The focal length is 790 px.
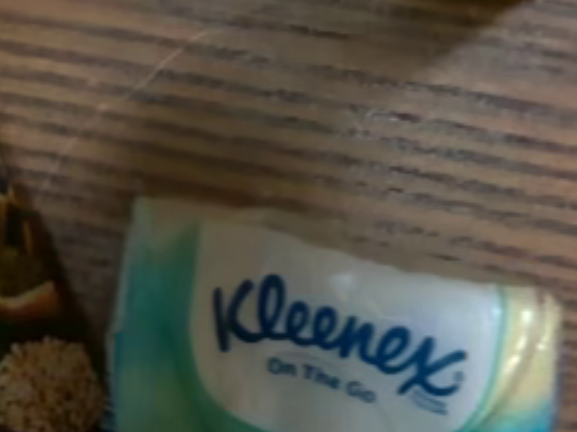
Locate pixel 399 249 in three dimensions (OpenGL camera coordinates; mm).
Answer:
(15, -5, -116)

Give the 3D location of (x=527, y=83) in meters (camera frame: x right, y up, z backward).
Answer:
(0.033, 0.019, -0.117)

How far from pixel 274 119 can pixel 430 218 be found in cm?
2.6

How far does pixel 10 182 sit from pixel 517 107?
0.241 ft

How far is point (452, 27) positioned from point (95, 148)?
54 millimetres

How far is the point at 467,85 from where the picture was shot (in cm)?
11.6

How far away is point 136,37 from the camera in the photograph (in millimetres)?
113

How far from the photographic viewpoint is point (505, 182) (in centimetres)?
11.7

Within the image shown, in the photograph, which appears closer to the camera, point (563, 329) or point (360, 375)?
point (360, 375)

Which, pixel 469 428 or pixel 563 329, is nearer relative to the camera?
pixel 469 428

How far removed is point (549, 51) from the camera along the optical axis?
0.384 ft

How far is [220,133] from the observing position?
0.114 meters

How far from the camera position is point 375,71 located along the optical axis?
0.115 m

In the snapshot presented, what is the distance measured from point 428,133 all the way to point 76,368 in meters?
0.059

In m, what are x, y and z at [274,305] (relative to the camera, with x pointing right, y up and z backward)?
(-0.002, -0.011, -0.097)

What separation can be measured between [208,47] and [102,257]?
0.113ft

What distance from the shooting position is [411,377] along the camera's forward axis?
9.6cm

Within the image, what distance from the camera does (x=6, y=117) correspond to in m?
0.112

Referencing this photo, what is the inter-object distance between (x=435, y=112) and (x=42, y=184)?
5.8 centimetres

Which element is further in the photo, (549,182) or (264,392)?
(549,182)

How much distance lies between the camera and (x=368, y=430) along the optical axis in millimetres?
96
